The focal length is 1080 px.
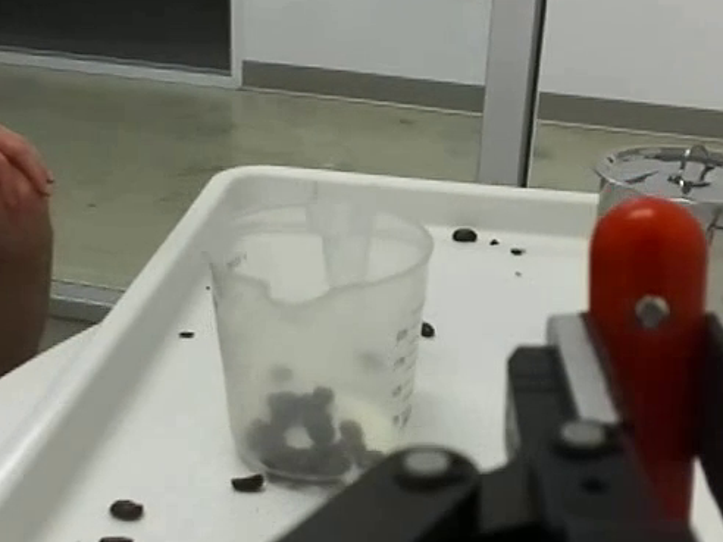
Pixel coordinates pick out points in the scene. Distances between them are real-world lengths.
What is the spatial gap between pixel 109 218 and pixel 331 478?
6.697 ft

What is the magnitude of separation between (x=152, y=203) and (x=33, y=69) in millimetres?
1195

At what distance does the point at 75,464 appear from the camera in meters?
0.388

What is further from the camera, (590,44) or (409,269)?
(590,44)

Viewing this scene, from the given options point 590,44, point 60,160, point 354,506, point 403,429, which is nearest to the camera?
point 354,506

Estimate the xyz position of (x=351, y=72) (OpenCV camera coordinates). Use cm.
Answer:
(-2.4, -57.2, 311.7)

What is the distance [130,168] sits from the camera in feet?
8.649

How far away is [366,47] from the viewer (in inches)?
121.29

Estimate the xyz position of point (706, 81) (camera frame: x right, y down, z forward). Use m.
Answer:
(0.965, -0.532, 2.953)

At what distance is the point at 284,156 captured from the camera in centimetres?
273.1

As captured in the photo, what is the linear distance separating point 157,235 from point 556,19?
136.4 centimetres

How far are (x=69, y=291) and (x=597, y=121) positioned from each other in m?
1.756

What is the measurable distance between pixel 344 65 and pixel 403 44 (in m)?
0.188

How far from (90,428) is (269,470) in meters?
0.068

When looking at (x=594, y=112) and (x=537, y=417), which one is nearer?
(x=537, y=417)

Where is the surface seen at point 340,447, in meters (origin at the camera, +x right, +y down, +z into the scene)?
(-0.007, 0.062, 0.382)

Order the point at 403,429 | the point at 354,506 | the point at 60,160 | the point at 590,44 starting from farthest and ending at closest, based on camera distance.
1. the point at 590,44
2. the point at 60,160
3. the point at 403,429
4. the point at 354,506

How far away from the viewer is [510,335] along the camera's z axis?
19.53 inches

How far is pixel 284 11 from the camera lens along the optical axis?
3.104 meters

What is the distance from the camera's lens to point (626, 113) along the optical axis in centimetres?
304.7

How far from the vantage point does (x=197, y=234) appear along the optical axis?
544 mm

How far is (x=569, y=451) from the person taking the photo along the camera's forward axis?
4.87 inches

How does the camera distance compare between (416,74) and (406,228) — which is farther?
(416,74)
